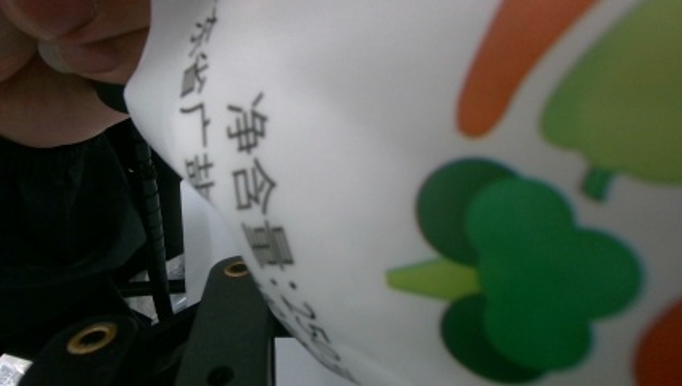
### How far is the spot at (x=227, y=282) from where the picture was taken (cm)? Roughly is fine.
9 cm

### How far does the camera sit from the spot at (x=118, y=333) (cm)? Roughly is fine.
7 cm

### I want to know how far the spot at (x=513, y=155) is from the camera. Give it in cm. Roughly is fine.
4 cm

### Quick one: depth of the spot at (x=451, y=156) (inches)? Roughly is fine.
2 in

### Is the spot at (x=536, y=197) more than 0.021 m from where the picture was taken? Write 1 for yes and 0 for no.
1

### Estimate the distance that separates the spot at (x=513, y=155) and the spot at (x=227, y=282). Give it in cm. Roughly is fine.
7 cm

